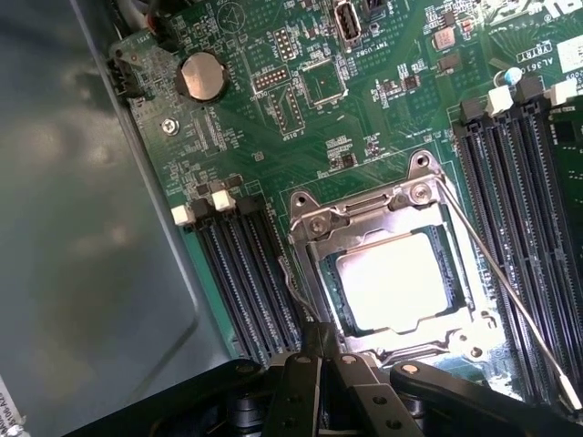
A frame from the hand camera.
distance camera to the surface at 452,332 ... 16.5cm.
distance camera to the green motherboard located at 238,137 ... 16.7cm.
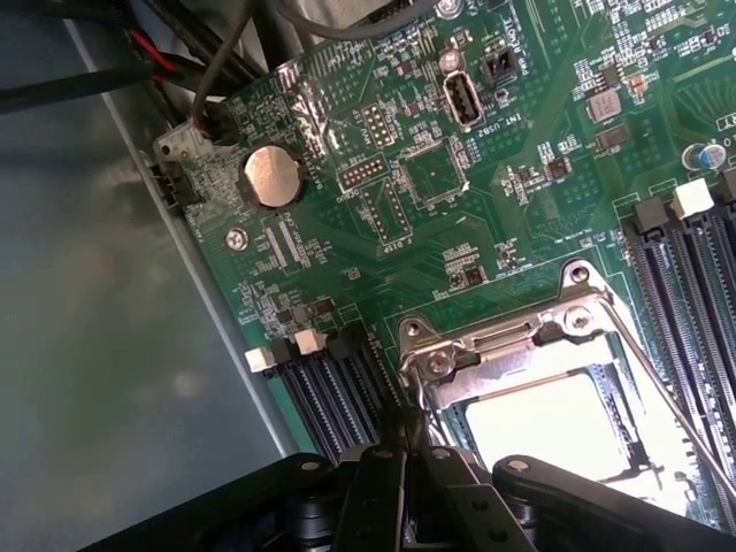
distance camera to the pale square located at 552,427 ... 14.8cm.
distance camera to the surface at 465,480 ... 9.5cm.
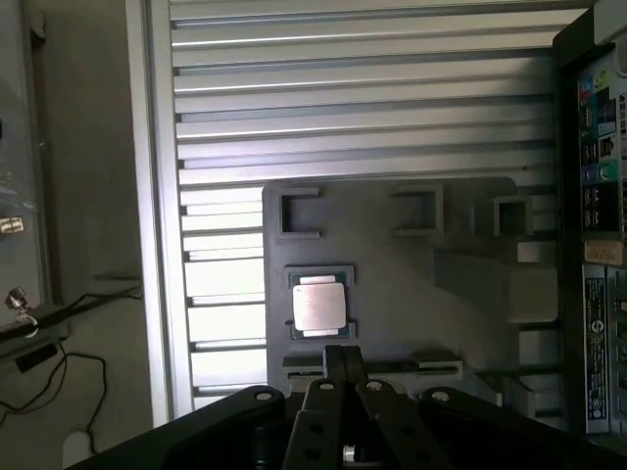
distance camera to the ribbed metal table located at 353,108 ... 32.3cm.
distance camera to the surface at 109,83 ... 111.7cm.
